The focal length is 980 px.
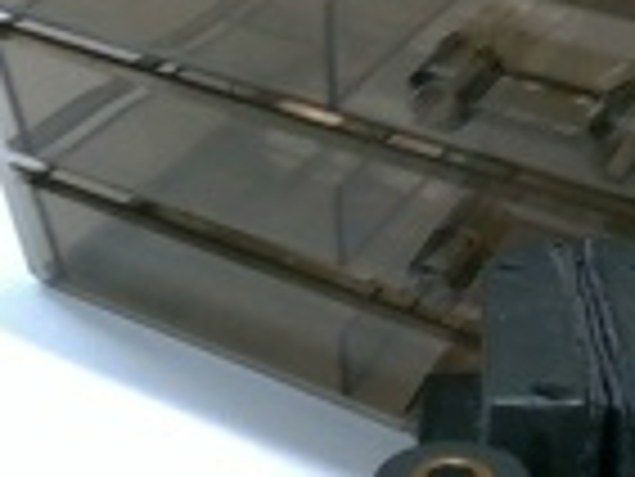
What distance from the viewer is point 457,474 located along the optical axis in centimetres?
7.1

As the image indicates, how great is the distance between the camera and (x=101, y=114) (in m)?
0.185

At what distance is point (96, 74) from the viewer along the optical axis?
7.05 inches

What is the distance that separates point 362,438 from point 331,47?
3.18 inches

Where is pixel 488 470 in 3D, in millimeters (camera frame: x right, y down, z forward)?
(12, 17, 70)

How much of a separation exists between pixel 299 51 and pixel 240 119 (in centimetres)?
2.0

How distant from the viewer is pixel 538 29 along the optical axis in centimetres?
12.6

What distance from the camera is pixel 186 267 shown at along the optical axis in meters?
0.198

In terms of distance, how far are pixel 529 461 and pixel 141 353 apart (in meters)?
0.147

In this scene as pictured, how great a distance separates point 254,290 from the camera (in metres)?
0.191

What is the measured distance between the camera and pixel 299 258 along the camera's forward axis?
0.582ft

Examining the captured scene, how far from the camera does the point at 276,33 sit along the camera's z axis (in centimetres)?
15.2

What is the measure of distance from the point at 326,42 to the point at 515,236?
1.59 inches

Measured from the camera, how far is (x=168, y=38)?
0.165 m

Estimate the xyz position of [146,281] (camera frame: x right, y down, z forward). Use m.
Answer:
(-0.034, 0.009, 0.209)

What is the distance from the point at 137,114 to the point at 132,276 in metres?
0.043

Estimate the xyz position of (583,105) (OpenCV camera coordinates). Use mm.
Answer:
(36, -18, 128)
